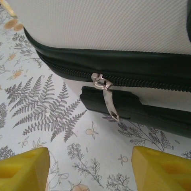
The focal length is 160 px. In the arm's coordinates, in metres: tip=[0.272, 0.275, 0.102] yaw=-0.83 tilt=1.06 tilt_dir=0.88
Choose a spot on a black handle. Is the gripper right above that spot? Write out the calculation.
Black handle: at (143, 113)
Going straight down, the gripper lands at: (109, 174)
Error right in the image ≈ 0.038 m
Error up in the image ≈ 0.029 m
Image right, in the arm's axes = (cos(yaw), sin(yaw)) = (cos(-0.83), sin(-0.83)) = (0.675, -0.738)
Image up, in the arm's axes = (-sin(yaw), cos(yaw)) = (0.738, 0.675)
Move = error right × image right + error up × image up = 0.038 × (0.675, -0.738) + 0.029 × (0.738, 0.675) = (0.047, -0.008) m
Goal = tip + move = (0.272, 0.275) + (0.047, -0.008) = (0.319, 0.267) m
Length of the move = √(0.047² + (-0.008)²) = 0.048 m
Lined up (within 0.02 m)? 0.048 ≥ 0.02, so no
